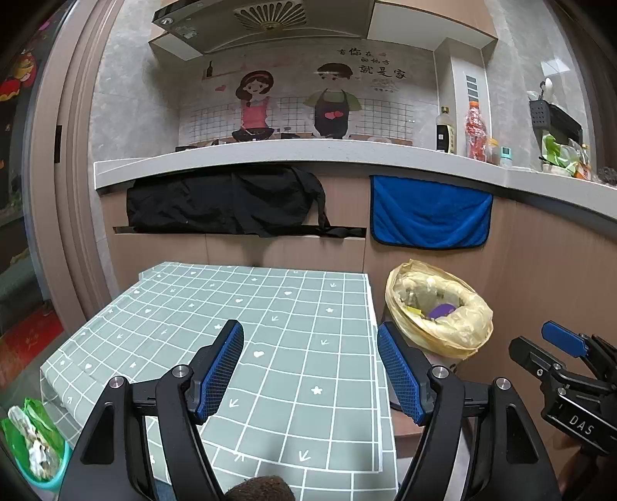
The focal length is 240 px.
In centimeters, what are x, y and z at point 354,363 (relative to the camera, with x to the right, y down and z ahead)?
(6.6, 15.3, 32.5)

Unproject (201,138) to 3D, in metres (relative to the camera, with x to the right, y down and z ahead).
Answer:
(-0.578, -0.653, 1.054)

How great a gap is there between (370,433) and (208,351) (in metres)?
0.24

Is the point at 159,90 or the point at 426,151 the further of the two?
the point at 159,90

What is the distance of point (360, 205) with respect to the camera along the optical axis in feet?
1.83

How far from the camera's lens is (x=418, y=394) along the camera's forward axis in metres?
0.07

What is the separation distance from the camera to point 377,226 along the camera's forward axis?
22.02 inches

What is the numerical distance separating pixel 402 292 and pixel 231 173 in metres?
0.51

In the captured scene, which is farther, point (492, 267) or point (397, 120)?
point (397, 120)

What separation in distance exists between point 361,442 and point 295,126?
1168mm

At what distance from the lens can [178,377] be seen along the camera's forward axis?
2.66 inches

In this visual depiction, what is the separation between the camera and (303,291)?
1.733 ft

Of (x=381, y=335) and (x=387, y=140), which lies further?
(x=387, y=140)

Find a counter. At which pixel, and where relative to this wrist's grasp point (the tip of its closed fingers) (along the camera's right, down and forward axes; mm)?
(347, 154), offset (87, -274, 366)

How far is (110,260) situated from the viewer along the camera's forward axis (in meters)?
0.70

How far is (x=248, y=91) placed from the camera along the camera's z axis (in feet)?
3.11

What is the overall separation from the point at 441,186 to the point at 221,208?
0.56 meters

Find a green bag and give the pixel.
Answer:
[35, 443]

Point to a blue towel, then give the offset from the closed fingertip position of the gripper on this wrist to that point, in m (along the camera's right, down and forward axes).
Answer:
(428,212), offset (0.298, -0.154, 0.402)

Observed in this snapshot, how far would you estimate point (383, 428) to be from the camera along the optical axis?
219 mm

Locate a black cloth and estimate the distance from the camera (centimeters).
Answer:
(231, 200), 56.4 centimeters
